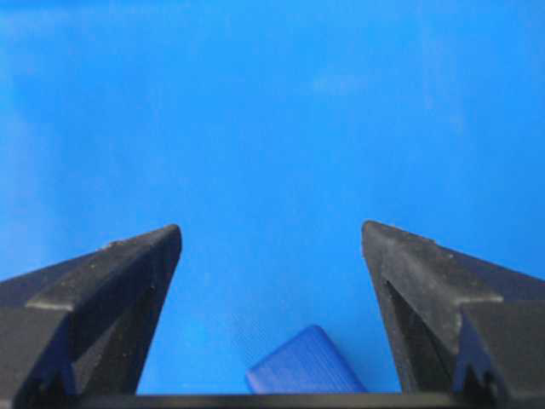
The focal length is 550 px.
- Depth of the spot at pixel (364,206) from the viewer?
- about 282 mm
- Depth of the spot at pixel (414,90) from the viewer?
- about 299 mm
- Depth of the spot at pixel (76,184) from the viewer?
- about 295 mm
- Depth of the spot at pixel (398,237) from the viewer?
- about 138 mm
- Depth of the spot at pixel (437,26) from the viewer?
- about 309 mm
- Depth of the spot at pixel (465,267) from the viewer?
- about 111 mm
